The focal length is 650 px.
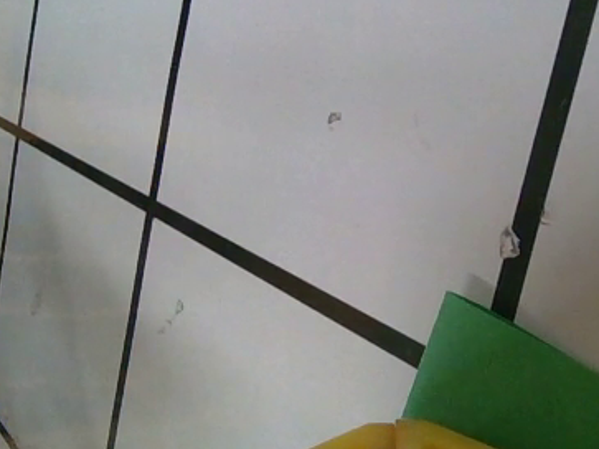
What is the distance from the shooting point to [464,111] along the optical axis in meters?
0.092

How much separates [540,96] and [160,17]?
4.27 inches

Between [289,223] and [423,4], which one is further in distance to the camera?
[289,223]

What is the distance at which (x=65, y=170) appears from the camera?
205 millimetres

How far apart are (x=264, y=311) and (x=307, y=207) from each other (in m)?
0.023

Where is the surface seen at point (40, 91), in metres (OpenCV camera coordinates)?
(-0.084, -0.043, 0.223)

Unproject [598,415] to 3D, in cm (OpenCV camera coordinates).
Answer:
(3.5, 2.3, 7.4)

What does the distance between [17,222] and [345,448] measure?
186 millimetres

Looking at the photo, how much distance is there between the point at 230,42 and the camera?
14.0cm

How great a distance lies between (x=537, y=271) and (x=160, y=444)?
0.106m

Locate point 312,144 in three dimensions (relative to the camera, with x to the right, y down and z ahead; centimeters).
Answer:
(0.3, -1.4, 11.8)

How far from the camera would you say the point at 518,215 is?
0.085 meters

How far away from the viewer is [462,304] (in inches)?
3.49

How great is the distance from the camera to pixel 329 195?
114 millimetres

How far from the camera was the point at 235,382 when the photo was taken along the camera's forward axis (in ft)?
0.439

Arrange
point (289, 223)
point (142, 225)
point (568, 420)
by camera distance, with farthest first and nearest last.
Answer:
1. point (142, 225)
2. point (289, 223)
3. point (568, 420)

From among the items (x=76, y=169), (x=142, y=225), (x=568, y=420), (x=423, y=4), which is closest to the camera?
(x=568, y=420)

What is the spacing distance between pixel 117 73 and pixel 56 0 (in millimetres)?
56

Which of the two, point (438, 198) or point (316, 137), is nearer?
point (438, 198)

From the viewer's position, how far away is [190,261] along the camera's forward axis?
14.8 centimetres

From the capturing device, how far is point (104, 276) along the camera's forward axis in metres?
0.182

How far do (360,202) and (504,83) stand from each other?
0.104 feet

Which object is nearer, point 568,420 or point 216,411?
point 568,420
